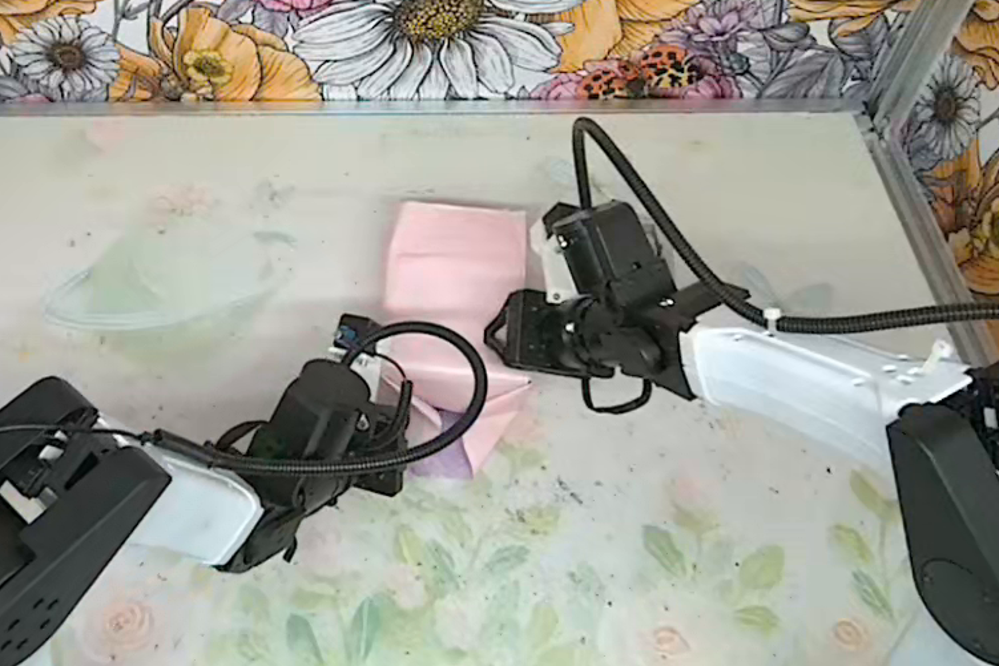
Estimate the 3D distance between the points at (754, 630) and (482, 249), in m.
0.41
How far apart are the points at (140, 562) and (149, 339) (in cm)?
23.8
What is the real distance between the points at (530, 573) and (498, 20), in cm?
62.5
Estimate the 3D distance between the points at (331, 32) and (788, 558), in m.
0.73
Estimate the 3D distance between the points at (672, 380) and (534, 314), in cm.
17.8
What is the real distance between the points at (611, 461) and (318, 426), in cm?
35.3
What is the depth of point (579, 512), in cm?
91.6
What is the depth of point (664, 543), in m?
0.90
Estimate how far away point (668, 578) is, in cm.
87.6
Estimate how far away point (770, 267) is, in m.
1.10
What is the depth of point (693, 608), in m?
0.86
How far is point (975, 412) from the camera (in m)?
0.53
